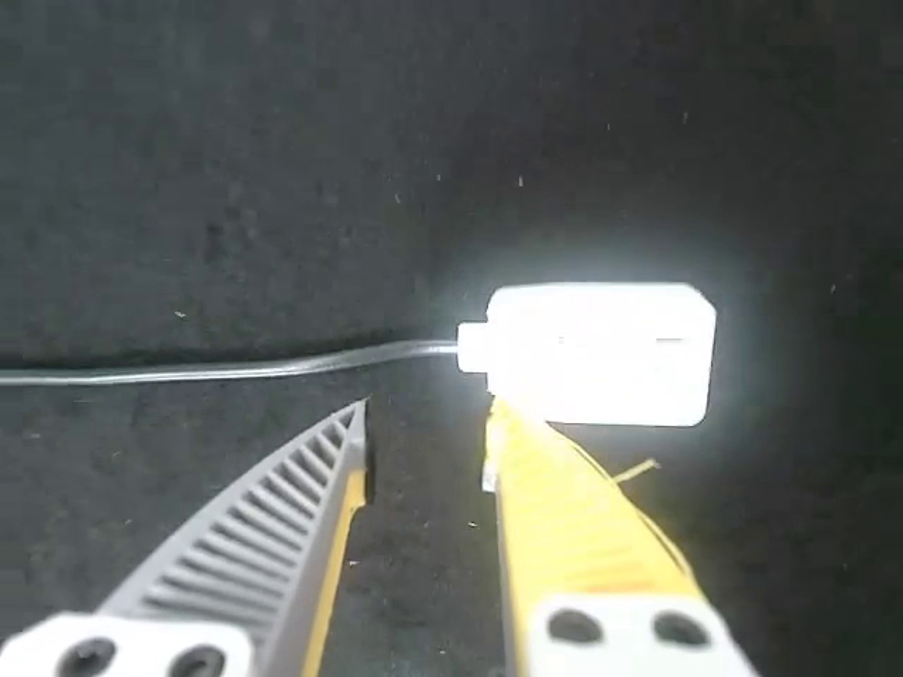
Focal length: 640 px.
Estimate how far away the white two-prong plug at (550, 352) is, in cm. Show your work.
Actual size ≈ 5.9 cm
Opposite edges: (457, 351), (711, 356)
Size in pixels = √((711 − 457)² + (356 − 351)²) = 254 px
Distance = focal length × actual size ÷ size in pixels = 640 × 5.9 ÷ 254 = 14.9 cm
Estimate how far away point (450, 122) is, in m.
0.151
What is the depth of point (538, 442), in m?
0.118
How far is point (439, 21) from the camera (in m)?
0.145
